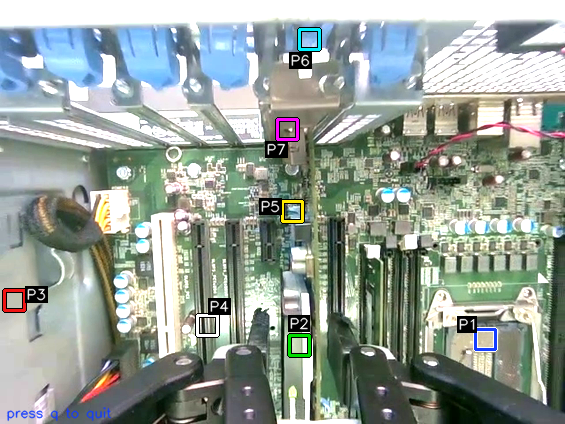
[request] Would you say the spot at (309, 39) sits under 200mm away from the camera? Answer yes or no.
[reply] Yes
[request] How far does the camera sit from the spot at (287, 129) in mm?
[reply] 143mm
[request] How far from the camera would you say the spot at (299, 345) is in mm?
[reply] 141mm
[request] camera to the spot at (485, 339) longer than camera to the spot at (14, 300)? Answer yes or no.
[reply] Yes
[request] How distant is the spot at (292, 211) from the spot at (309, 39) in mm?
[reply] 126mm
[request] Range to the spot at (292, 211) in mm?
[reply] 210mm
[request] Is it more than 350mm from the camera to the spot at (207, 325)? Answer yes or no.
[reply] No
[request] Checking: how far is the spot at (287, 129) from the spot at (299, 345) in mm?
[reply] 88mm
